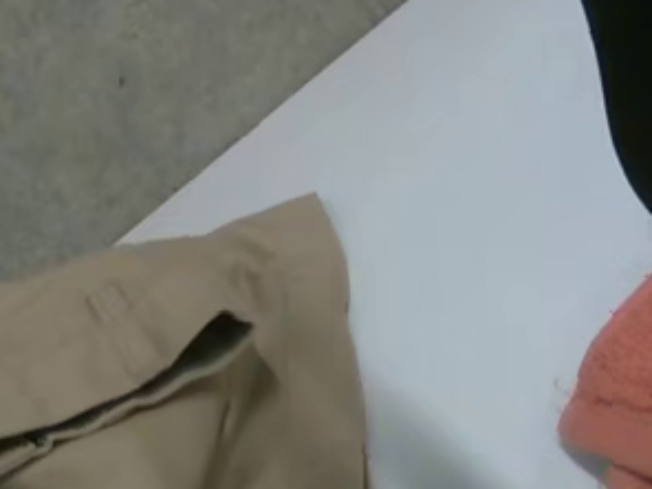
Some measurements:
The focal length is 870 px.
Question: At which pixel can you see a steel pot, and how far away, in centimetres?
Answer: No steel pot in view, so I can't say.

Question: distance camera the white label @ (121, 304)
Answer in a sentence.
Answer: I don't see a white label.

